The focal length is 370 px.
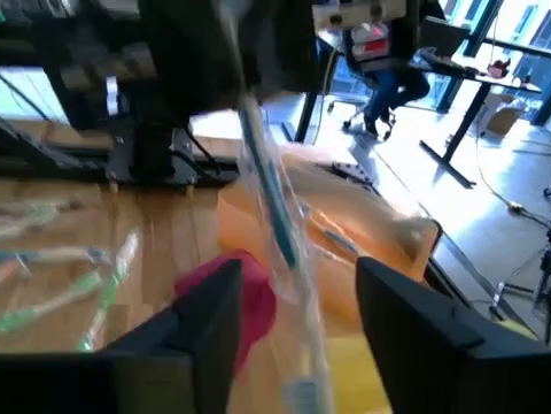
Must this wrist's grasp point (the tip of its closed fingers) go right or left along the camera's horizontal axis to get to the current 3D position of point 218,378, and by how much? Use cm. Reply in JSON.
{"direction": "left", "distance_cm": 2.1}

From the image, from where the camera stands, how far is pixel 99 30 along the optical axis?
171mm

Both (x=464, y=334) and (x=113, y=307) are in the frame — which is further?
(x=113, y=307)

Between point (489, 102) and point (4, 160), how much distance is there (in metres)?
4.504

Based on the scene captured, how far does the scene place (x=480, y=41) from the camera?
361.3 centimetres

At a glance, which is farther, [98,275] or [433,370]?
[98,275]

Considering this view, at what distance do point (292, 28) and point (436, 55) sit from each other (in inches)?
109.62

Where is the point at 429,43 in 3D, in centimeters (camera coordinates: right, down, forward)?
(103.0, -109.3, 247.6)

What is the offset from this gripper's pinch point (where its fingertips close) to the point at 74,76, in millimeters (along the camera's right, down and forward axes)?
(-108, -82, 70)

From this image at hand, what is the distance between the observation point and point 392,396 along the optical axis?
0.083m

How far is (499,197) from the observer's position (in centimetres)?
290.2

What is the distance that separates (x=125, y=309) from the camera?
0.369m

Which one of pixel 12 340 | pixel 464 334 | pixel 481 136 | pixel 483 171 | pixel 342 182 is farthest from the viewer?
pixel 481 136

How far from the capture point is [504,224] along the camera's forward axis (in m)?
2.559

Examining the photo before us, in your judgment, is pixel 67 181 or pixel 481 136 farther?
pixel 481 136

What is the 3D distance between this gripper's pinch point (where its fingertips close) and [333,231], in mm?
434

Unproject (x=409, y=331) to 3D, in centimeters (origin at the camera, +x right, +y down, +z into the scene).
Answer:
(2.6, 2.5, 7.4)

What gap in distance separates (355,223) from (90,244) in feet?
1.210

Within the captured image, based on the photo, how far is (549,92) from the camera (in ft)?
14.717

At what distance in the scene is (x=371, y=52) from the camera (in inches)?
8.16

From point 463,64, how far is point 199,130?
2416 millimetres

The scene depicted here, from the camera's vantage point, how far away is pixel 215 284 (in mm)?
84

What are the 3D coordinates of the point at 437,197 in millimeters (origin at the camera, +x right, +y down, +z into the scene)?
(1173, -71, 2693)

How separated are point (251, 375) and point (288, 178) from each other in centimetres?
33.0

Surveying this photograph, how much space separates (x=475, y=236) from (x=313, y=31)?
2545mm

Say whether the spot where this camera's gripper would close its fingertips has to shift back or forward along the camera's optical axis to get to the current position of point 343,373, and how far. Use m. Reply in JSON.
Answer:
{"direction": "forward", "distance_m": 0.229}

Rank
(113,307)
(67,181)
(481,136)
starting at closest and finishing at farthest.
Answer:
1. (113,307)
2. (67,181)
3. (481,136)
